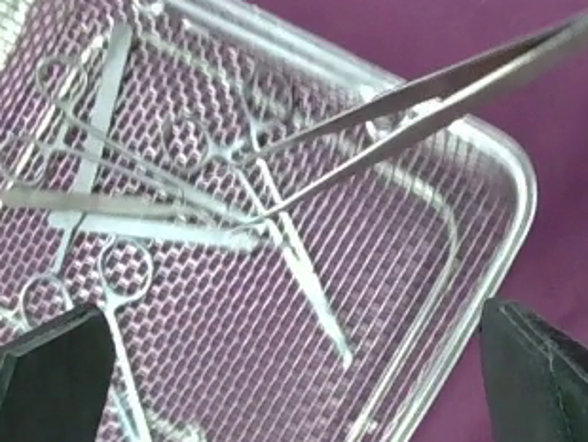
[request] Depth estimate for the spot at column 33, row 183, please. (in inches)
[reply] 14.5 inches
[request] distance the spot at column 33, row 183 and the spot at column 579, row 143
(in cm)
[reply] 25.7 centimeters
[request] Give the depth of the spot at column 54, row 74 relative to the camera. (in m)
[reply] 0.376 meters
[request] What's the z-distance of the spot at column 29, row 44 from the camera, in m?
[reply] 0.381 meters
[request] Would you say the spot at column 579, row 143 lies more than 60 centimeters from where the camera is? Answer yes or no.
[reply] No
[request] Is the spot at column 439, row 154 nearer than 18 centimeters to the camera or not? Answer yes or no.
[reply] No
